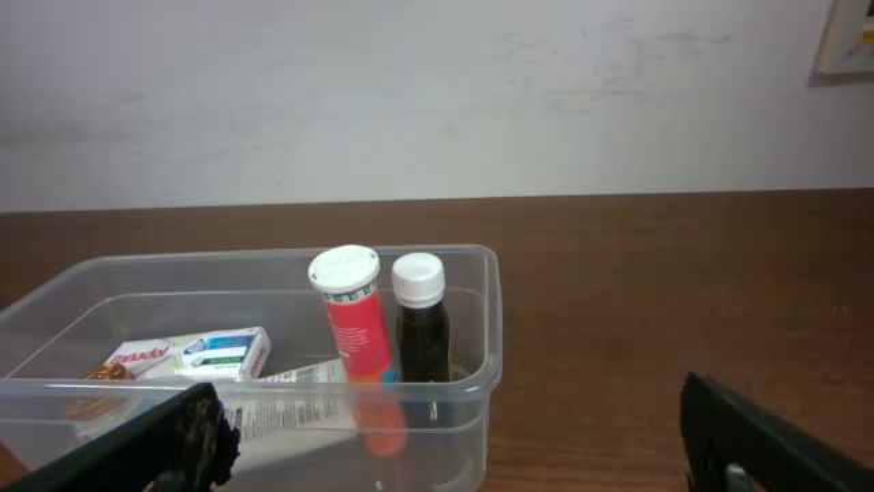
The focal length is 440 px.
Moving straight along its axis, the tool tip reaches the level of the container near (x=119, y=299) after 23.7 cm.
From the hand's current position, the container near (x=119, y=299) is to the left.
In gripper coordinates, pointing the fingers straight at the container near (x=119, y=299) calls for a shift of 26.1 cm left and 12.1 cm down.
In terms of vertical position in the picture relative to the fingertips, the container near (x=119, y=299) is further up.
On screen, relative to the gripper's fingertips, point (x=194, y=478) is lower.
